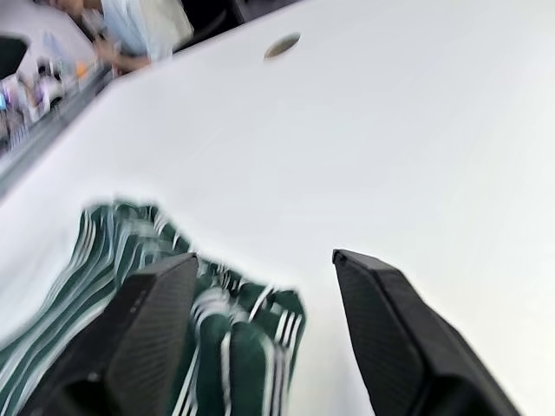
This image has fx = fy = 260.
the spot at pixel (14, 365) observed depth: 21.3 cm
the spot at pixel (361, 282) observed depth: 7.8 cm
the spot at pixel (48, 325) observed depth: 22.2 cm
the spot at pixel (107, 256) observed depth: 23.7 cm
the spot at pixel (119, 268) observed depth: 22.0 cm
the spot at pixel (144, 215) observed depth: 25.7 cm
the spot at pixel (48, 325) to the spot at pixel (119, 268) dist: 7.9 cm
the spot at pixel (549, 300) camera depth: 10.7 cm
